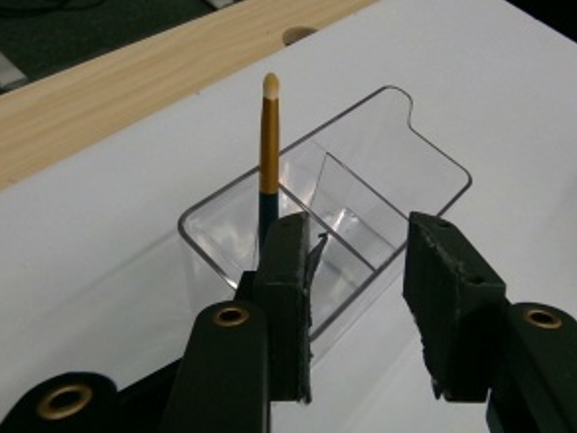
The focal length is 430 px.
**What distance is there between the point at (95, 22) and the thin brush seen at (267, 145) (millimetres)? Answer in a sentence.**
I get 1534mm.

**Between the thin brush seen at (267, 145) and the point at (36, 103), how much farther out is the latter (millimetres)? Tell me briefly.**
Something like 177mm.

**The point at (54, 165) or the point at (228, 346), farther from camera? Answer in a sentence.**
The point at (54, 165) is further.

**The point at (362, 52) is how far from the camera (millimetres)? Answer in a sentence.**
It's about 393mm away.

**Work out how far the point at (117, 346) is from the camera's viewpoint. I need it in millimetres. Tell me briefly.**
Roughly 220mm from the viewpoint.

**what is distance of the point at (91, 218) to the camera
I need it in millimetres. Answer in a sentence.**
It's 260mm away.

